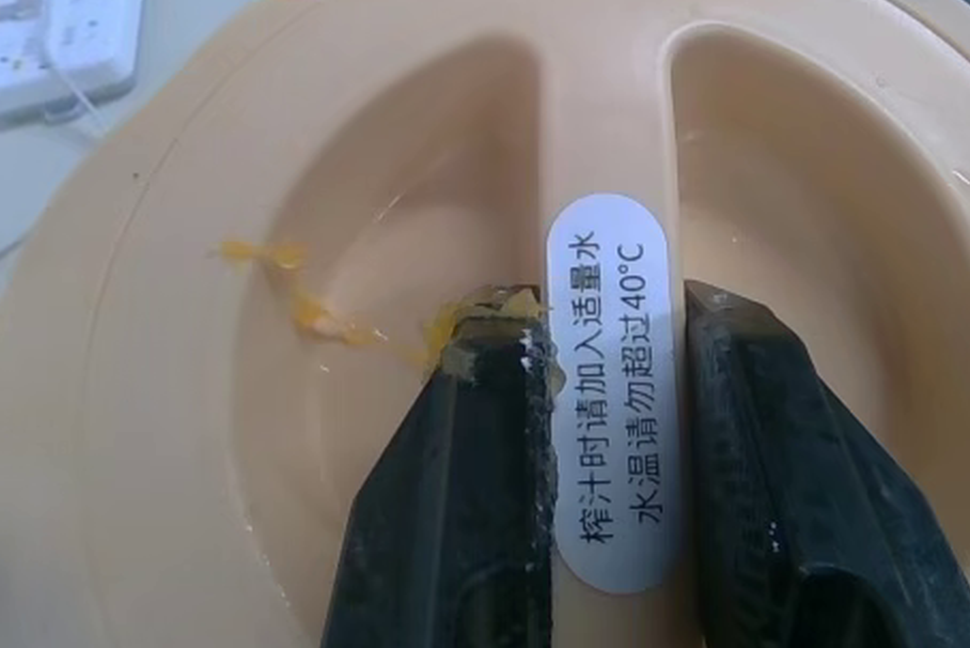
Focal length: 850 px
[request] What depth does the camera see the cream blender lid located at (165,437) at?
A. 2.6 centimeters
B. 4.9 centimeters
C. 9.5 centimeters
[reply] C.
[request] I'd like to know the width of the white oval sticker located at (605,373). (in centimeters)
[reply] 1.2 centimeters.
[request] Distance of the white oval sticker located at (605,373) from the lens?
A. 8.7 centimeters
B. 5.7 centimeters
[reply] A.
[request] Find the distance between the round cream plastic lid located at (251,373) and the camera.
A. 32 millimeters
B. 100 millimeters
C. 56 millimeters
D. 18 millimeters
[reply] B.
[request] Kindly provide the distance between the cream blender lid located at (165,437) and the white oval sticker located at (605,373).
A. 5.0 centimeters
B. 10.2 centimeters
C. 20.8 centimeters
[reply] A.
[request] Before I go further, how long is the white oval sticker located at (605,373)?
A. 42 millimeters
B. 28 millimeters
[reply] A.
